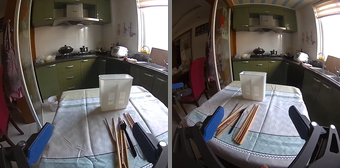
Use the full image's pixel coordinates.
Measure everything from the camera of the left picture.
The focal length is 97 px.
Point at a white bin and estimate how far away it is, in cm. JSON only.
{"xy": [53, 103], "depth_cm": 149.2}
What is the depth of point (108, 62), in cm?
162.7
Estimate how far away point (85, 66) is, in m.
1.879
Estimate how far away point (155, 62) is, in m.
1.247
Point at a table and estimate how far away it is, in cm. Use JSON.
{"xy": [77, 135], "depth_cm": 32.9}
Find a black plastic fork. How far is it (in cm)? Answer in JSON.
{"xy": [127, 136], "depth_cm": 30.4}
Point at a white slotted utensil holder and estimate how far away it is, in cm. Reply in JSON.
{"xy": [115, 92], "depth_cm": 40.1}
